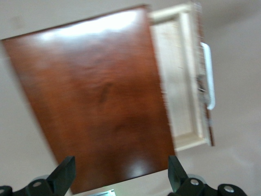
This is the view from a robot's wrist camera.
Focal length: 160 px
fingers to the glossy mahogany-coloured wooden box at x=97, y=106 forward along the tool axis (centimetres):
14.5
fingertip-to-pale light-wood drawer at x=177, y=78 distance (centimetres):
28.8
left or right from the fingertips to the glossy mahogany-coloured wooden box at x=97, y=106:
left
